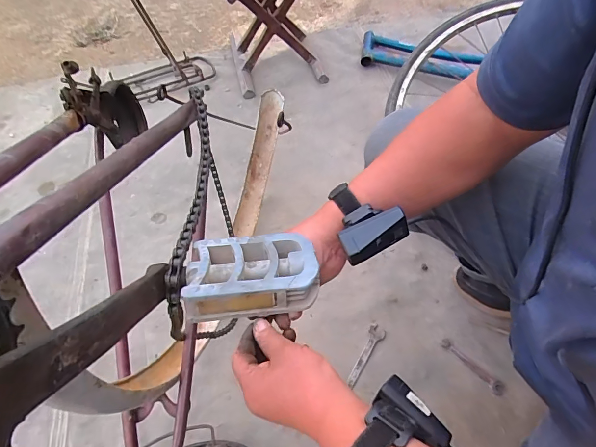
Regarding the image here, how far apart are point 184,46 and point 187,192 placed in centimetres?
60.0

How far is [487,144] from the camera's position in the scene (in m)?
0.359

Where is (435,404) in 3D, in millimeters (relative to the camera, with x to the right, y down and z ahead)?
(230, 300, 625)

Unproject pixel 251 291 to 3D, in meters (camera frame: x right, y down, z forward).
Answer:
(-0.029, 0.042, 0.237)

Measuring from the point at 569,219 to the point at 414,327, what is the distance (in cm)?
50.3

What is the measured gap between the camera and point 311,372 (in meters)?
0.335

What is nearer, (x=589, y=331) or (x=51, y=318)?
(x=589, y=331)

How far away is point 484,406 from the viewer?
0.614 m

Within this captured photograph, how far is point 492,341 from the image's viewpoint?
66.8 centimetres

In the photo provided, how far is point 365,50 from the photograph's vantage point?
108.0 centimetres

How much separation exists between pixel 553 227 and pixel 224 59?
1.139 metres

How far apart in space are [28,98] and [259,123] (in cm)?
79.7

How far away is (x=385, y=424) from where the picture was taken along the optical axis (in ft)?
0.965

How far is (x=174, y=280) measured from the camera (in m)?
0.250

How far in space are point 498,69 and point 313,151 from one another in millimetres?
643

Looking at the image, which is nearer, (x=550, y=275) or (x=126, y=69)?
(x=550, y=275)

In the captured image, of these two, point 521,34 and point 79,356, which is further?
point 521,34

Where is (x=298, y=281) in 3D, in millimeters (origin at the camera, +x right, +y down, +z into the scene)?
(1, 37, 244)

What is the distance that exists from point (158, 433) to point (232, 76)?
0.944m

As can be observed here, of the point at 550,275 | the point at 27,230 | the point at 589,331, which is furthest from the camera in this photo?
the point at 550,275

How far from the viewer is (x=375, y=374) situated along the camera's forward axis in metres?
0.663

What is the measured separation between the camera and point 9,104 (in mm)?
1123

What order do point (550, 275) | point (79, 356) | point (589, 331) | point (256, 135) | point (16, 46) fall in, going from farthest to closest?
point (16, 46)
point (256, 135)
point (550, 275)
point (589, 331)
point (79, 356)
